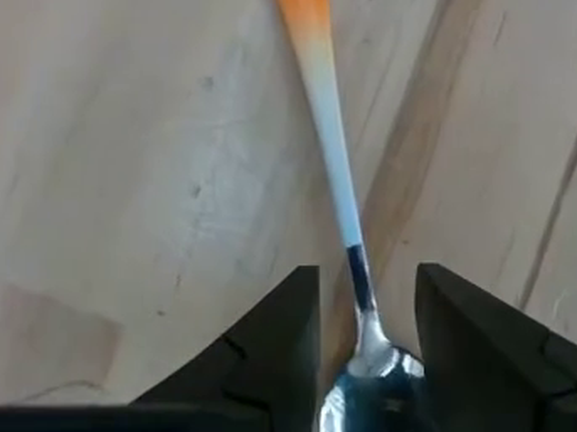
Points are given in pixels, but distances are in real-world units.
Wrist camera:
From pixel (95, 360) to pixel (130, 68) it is 7.0 cm.
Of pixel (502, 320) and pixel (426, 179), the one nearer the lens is pixel (502, 320).
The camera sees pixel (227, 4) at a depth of 13.2 cm.
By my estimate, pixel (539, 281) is 13.0 cm from the camera.
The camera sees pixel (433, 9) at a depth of 13.0 cm.
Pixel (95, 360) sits 13.4 cm from the camera.
